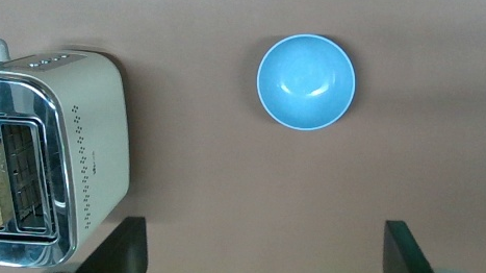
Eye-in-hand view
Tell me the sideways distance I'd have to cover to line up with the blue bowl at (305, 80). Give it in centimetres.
3.0 cm right.

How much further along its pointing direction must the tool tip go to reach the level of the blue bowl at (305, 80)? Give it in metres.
0.441 m.

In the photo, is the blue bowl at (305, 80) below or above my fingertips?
Above.

